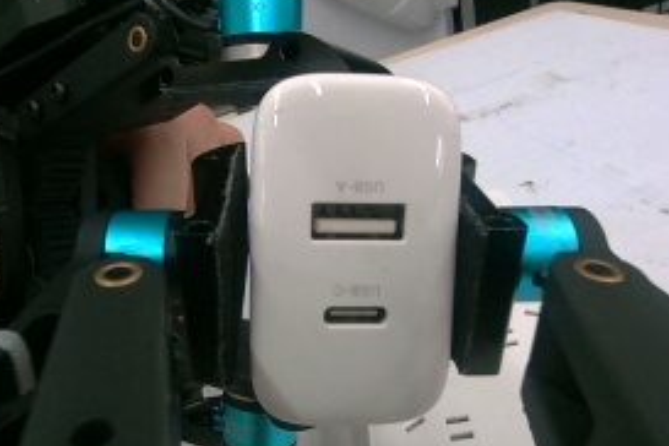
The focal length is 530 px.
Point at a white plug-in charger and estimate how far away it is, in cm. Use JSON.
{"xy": [356, 133], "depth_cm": 8.2}
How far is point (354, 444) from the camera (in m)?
0.214
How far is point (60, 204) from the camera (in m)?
0.140
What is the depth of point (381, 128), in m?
0.083
